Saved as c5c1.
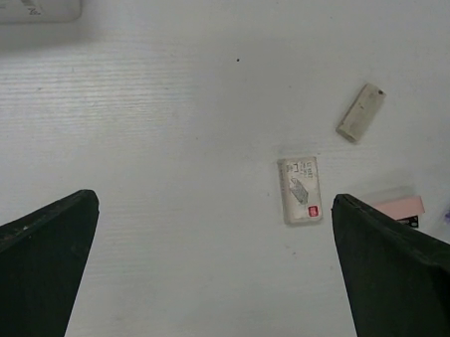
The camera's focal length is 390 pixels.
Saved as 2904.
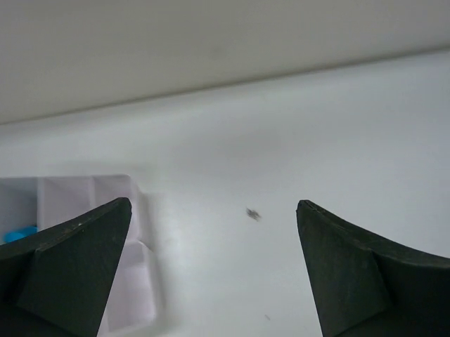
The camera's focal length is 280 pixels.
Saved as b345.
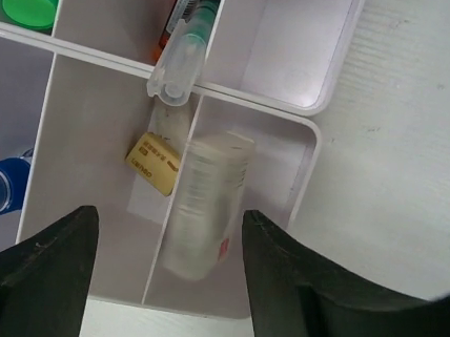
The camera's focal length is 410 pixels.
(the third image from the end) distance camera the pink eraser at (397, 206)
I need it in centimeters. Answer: 32.7 centimetres.
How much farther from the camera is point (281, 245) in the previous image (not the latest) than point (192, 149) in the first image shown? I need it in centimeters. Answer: 8.5 centimetres.
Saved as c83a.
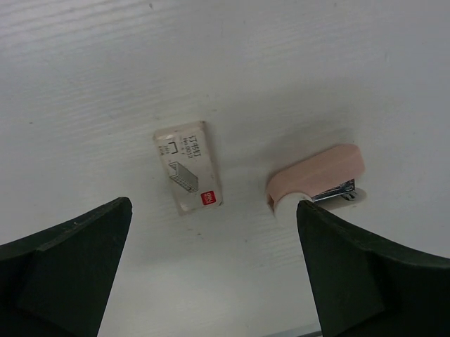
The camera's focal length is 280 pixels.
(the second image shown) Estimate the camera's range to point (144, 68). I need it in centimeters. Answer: 44.0 centimetres.
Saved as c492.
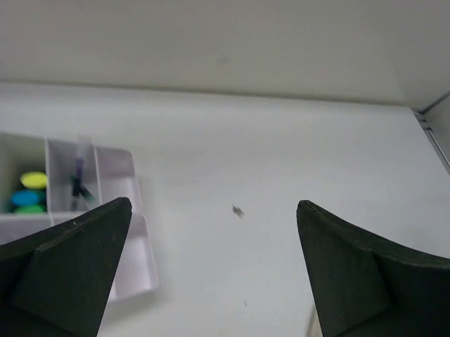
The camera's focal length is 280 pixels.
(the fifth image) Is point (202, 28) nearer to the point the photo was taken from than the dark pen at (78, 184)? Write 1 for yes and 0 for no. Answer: 0
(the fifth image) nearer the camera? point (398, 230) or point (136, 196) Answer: Point (136, 196).
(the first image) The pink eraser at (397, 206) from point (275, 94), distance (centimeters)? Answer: 14.1 centimetres.
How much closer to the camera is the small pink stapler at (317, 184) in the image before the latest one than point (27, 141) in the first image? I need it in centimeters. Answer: 14.0 centimetres.
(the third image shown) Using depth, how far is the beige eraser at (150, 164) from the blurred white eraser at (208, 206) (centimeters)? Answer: 7.5 centimetres.
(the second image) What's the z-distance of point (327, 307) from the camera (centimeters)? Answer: 10.6 centimetres.
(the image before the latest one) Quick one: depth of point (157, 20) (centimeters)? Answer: 14.6 centimetres.
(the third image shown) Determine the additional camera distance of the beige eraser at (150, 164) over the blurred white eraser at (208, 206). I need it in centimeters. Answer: 6.4 centimetres.
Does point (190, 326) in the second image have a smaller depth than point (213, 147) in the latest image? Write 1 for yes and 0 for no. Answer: 1
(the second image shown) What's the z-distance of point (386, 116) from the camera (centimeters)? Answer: 51.5 centimetres.
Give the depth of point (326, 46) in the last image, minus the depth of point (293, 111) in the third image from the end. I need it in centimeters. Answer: 34.8 centimetres.
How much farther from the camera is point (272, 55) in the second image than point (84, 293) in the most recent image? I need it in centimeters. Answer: 37.8 centimetres.
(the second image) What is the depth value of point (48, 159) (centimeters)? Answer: 46.7 centimetres.
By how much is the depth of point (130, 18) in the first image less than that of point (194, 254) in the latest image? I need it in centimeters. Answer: 9.2 centimetres.
